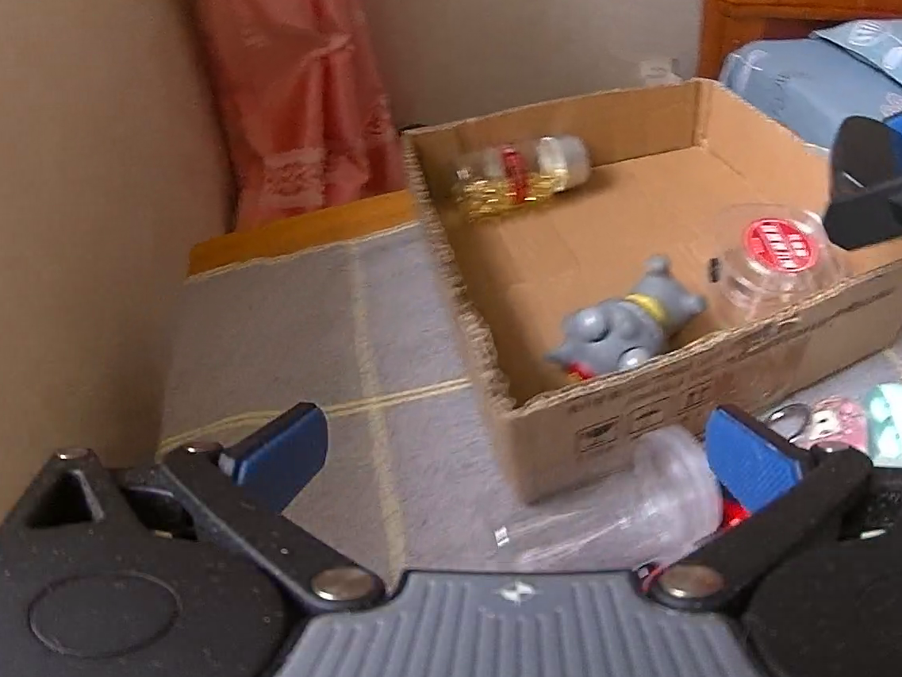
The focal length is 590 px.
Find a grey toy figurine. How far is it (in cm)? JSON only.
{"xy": [609, 336], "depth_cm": 26.9}
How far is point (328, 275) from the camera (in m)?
0.384
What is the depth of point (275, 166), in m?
0.757
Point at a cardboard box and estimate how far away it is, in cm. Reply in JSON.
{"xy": [675, 153], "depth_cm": 46.9}
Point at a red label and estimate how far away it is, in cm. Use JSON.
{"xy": [777, 243], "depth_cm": 30.8}
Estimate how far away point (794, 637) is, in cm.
4.7
